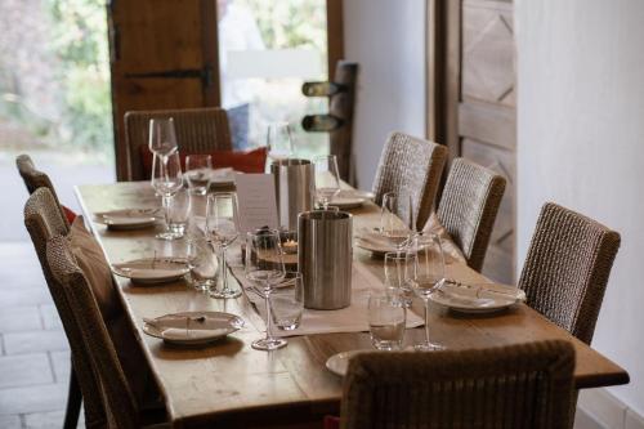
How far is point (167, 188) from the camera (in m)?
3.445
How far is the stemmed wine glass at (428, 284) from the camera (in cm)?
222.9
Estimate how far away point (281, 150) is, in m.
3.879
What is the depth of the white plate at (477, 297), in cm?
243.2
